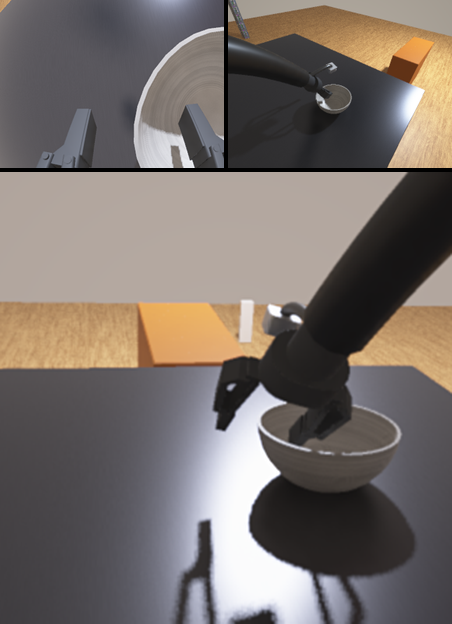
(1) Report the point-to-point distance between the spot at (209, 15) and the bowl near (223, 95). (Unit: m) Answer in JSON.
Solution: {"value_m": 0.104}
(2) depth check: the spot at (188, 39) vs the spot at (65, 57), which is farther
Answer in JSON.
Solution: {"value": "spot at (65, 57)"}
(3) Check whether the distance from the camera to the bowl near (223, 95) is below 0.08 m. Answer in JSON.
Solution: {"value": false}
(4) The spot at (47, 133) and the spot at (186, 78): which of them is farther from the lens? Answer in JSON.
Solution: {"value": "spot at (47, 133)"}
